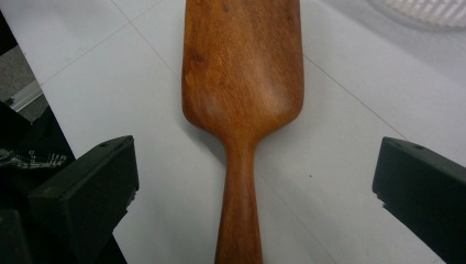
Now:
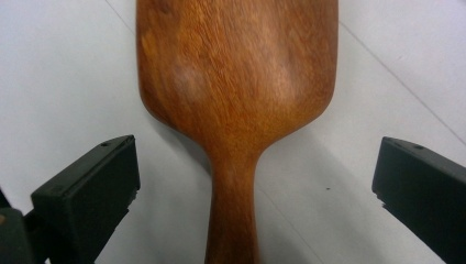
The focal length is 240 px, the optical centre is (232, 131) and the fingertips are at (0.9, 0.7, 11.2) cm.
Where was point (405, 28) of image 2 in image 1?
[360, 67]
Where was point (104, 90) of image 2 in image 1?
[156, 113]
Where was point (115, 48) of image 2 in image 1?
[165, 87]
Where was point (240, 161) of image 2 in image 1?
[243, 146]
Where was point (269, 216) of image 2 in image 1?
[268, 195]
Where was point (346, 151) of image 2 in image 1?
[323, 149]
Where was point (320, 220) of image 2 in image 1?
[306, 199]
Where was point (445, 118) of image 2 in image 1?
[395, 125]
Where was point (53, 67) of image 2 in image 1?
[124, 99]
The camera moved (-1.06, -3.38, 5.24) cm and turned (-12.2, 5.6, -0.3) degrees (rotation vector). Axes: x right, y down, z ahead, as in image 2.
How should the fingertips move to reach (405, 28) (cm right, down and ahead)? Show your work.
Match in image 1: (360, 67)
Lens distortion: small
Corrected for the turn = (360, 67) rotated by (12.2, -5.6, 0.3) degrees = (341, 13)
Shift in x = 341 − 405 = -64 px
Pixels from centre = 341 − 232 = 109 px
Depth = (focal length × move right − pixels from centre × move ahead) ÷ shift = (240 × (-1.06) − 109 × 5.24) ÷ (-64) = (-254.4 − 571.16) ÷ (-64) = -825.56 ÷ (-64) = 12.9 cm
Right of the camera = (x − centre x) × depth ÷ focal length = (405 − 232) × 12.9 ÷ 240 = 9.3 cm
Down from the camera = (y − centre y) × depth ÷ focal length = (28 − 131) × 12.9 ÷ 240 = -5.5 cm
Offset = (right, down, depth) − fingertips = (9.3, -5.5, 12.9) − (0.9, 0.7, 11.2) = (8.4, -6.2, 1.7) cm
Between the fingers? no
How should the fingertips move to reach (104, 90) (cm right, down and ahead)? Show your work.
Match in image 1: (156, 113)
Lens distortion: small
Corrected for the turn = (156, 113) rotated by (12.2, -5.6, 0.3) degrees = (126, 58)
Shift in y = 58 − 90 = -32 px
Pixels from centre = 58 − 131 = -73 px
Depth = (focal length × move down − pixels from centre × move ahead) ÷ shift = (240 × (-3.38) − (-73) × 5.24) ÷ (-32) = (-811.2 − (-382.52)) ÷ (-32) = -428.68 ÷ (-32) = 13.4 cm
Right of the camera = (x − centre x) × depth ÷ focal length = (104 − 232) × 13.4 ÷ 240 = -7.1 cm
Down from the camera = (y − centre y) × depth ÷ focal length = (90 − 131) × 13.4 ÷ 240 = -2.3 cm
Offset = (right, down, depth) − fingertips = (-7.1, -2.3, 13.4) − (0.9, 0.7, 11.2) = (-8.0, -3.0, 2.2) cm
Between the fingers? no
